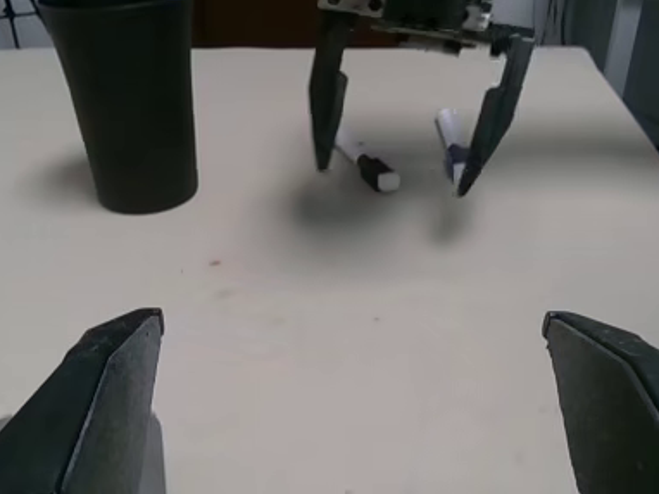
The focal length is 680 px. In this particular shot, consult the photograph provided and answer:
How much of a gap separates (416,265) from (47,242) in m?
0.195

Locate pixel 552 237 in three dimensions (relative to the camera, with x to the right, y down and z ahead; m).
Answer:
(0.112, -0.005, 0.348)

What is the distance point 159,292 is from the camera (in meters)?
0.312

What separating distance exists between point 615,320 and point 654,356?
0.663ft

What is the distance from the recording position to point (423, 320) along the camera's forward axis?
0.290 m

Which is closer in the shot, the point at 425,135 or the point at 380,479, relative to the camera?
the point at 380,479

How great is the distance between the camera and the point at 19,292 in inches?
12.37

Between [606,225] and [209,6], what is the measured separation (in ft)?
6.518

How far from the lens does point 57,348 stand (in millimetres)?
278

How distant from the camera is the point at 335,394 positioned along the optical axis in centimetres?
25.1

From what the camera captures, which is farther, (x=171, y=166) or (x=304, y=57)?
(x=304, y=57)

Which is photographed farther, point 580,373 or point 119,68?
point 119,68

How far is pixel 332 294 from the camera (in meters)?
0.308

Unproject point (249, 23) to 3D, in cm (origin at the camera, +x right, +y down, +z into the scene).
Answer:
(-25.6, -71.0, 214.3)

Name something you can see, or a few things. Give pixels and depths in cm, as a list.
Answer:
- black cup [125,94]: 33.9 cm

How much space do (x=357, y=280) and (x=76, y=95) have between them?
0.581 ft

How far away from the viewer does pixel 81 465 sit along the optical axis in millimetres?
78

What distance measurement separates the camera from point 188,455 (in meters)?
0.226
